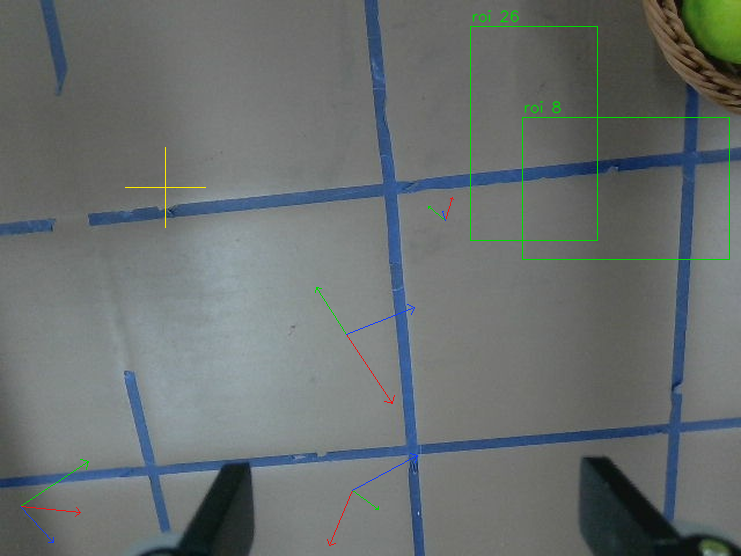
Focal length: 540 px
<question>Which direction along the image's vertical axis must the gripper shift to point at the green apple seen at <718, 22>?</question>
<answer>Move up in the image.</answer>
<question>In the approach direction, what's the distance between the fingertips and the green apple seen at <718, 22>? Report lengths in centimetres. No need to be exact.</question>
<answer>About 20 cm.</answer>
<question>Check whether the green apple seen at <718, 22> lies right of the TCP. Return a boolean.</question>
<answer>True</answer>
